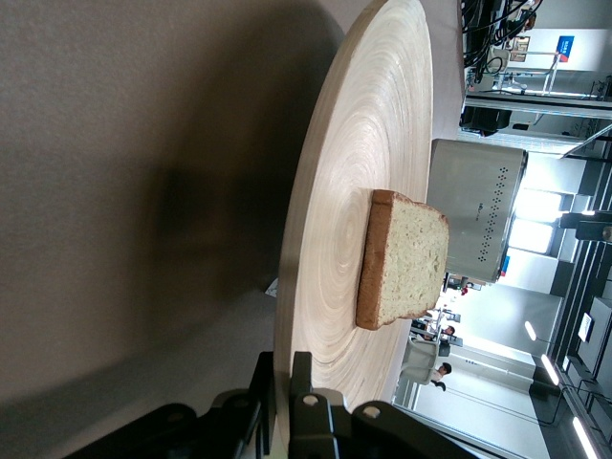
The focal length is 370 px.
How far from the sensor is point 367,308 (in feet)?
0.874

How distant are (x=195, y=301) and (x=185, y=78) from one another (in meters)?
0.098

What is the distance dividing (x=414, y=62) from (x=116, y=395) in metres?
0.264

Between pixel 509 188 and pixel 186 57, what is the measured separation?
62.7 cm

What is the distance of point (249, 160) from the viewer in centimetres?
19.0

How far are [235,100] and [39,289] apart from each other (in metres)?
0.109

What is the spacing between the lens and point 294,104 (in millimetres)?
220

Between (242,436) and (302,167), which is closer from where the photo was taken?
(242,436)

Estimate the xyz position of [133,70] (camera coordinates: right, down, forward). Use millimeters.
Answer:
(-57, -53, 120)

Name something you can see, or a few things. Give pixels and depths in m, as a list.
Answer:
- bread (401,258): 0.279 m
- toaster (474,220): 0.654 m
- plate (355,191): 0.241 m

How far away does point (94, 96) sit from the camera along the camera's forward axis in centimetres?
11.0

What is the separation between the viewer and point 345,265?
0.244m

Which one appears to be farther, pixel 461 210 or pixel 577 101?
pixel 577 101

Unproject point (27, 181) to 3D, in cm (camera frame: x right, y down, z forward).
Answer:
(-7.6, -1.4, 9.9)

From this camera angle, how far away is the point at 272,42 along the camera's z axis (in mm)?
186

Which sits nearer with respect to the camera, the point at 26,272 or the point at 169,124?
the point at 26,272

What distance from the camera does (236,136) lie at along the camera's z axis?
0.177m

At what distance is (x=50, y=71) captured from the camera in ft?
0.323
